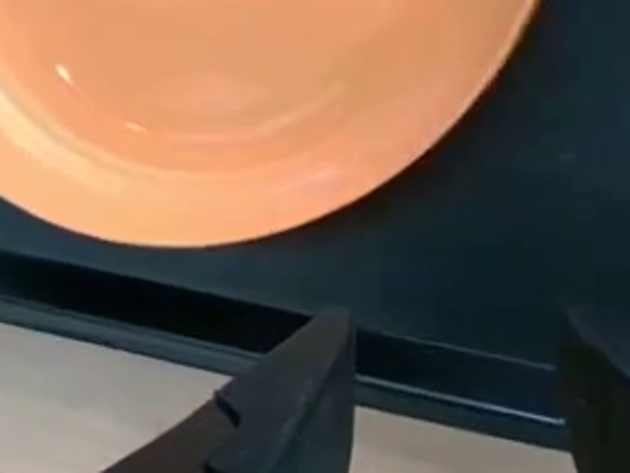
Input: depth from camera for the surface at (105, 328)
[cm]
Output: 26.4
Input: Can you estimate how far the surface at (18, 171) is from the surface at (235, 20), in cm?
Output: 9.2
Input: The surface at (9, 122) is how far from the surface at (529, 188), in cm?
Output: 18.6
Input: Compute the depth of the surface at (429, 184) in camera coordinates. [cm]
Output: 25.2
Input: So how far away from us is the surface at (9, 122) in this picture, in cm?
Output: 26.7
Input: In this picture, how far from the camera is the surface at (18, 171), in cm?
Output: 25.9
Input: depth of the surface at (529, 188)
[cm]
Output: 24.3
Input: the depth at the surface at (235, 20), in cm?
Output: 26.5
